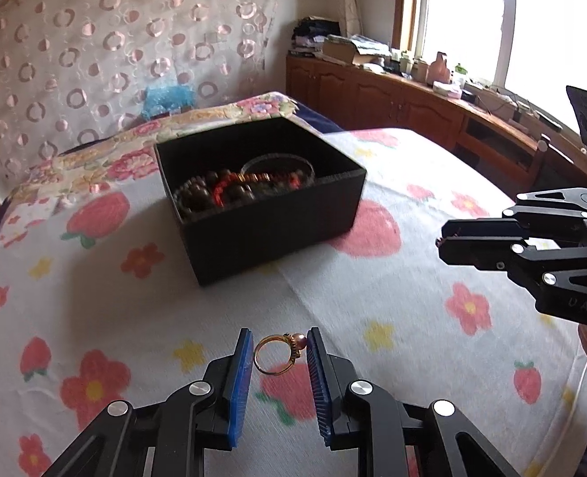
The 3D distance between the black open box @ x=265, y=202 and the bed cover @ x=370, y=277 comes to 3.5 in.
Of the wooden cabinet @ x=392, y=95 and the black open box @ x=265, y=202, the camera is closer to the black open box.
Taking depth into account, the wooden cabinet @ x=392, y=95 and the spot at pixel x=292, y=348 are 60.7 in apart.
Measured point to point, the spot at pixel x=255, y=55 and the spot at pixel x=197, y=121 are 41.5 in apart.
